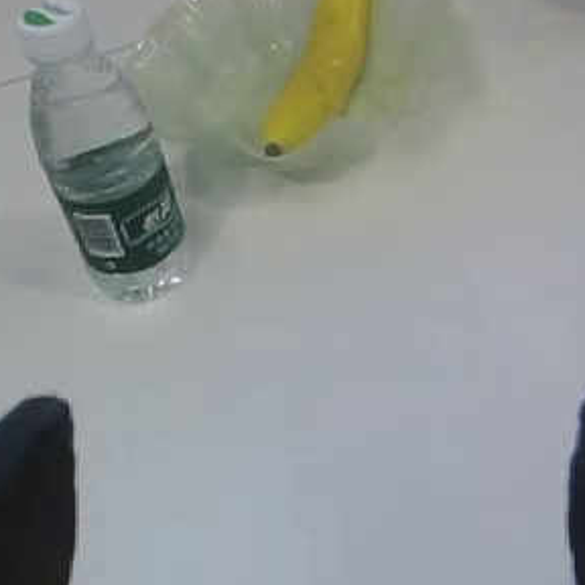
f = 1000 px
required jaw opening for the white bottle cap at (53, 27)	0.03 m.
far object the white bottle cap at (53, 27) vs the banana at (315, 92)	The banana.
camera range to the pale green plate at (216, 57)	0.69 m.
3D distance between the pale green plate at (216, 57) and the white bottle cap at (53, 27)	0.25 m.
